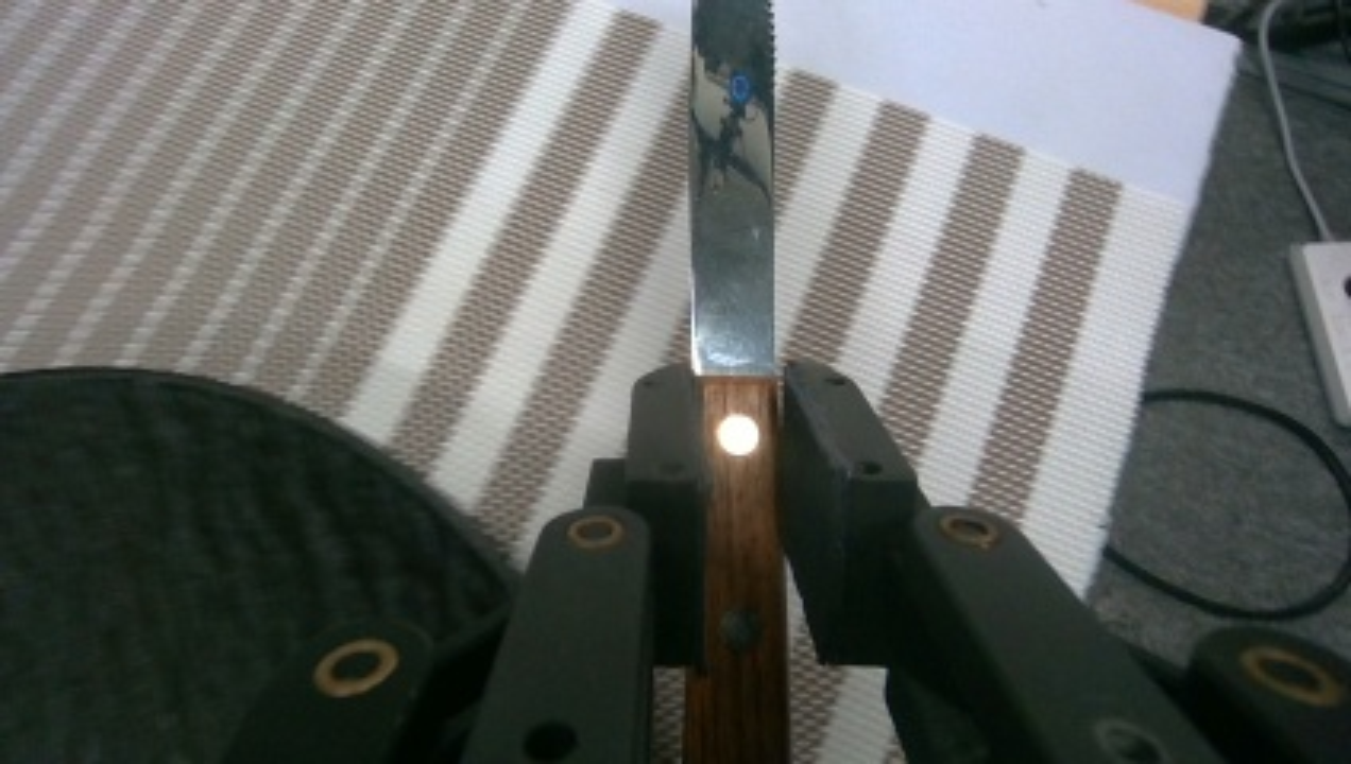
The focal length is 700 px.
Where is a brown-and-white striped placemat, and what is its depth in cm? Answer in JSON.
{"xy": [345, 195], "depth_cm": 15.6}
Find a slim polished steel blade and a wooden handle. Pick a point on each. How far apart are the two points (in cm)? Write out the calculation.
Slim polished steel blade: pixel (718, 151), depth ≈ 10.1 cm
Wooden handle: pixel (737, 692), depth ≈ 8.2 cm
Gap in the image plane ≈ 7.0 cm
Depth gap = 10.1 − 8.2 = 1.9 cm
Total distance = √(gap in the image plane² + depth gap²) = √(7.0² + 1.9²) = 7.3 cm
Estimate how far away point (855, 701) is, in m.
0.129
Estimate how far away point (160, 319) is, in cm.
15.0
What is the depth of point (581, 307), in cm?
14.8
